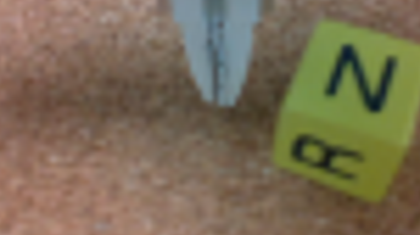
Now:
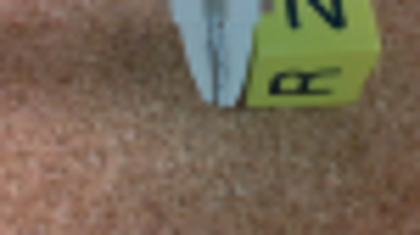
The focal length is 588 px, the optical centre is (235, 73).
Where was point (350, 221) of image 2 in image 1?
out of view
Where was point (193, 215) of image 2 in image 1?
out of view
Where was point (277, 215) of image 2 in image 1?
out of view
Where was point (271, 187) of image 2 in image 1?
out of view
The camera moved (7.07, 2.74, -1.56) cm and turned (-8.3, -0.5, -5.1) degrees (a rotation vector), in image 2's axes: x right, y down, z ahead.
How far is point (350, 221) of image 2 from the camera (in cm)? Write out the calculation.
Same point in image 1: out of view, so can't triangulate
Depth ≈ 17.1 cm
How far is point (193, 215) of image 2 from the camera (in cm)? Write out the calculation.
Same point in image 1: out of view, so can't triangulate
Depth ≈ 16.9 cm
